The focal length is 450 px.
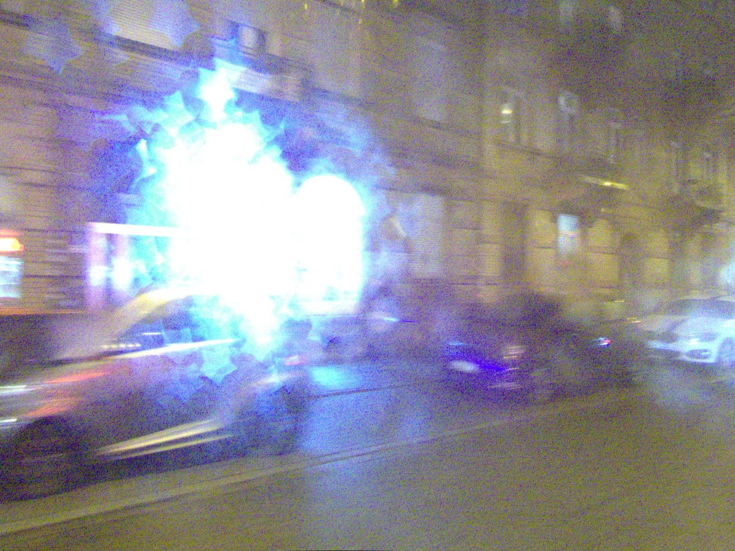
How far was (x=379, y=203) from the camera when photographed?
1041cm

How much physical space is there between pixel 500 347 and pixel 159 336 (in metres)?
4.29

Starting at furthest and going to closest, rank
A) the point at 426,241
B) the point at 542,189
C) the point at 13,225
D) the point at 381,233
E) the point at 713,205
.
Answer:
the point at 713,205 → the point at 542,189 → the point at 426,241 → the point at 381,233 → the point at 13,225

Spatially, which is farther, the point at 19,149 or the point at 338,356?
the point at 338,356

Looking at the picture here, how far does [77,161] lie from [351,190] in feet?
17.4

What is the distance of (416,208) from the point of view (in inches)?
448

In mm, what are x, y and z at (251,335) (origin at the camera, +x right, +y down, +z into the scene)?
(-1061, 532, 4094)

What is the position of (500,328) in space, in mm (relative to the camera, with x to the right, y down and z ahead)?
(1841, 718, 6371)

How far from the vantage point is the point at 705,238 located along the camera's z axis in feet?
64.0

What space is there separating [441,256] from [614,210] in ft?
25.1

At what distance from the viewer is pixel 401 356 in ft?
29.2

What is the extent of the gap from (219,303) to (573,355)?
16.5ft

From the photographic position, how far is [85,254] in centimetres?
723

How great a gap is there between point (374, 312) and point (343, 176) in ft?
11.2

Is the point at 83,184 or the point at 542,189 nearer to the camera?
the point at 83,184

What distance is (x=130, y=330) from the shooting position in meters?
3.85

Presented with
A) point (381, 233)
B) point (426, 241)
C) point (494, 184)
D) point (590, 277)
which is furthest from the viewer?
point (590, 277)

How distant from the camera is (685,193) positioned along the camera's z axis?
16769mm

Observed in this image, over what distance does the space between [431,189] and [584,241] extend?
6207mm

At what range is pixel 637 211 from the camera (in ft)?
54.0

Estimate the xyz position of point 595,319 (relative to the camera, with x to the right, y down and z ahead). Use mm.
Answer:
(3396, 631, 6943)

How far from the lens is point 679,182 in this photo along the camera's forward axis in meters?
18.3
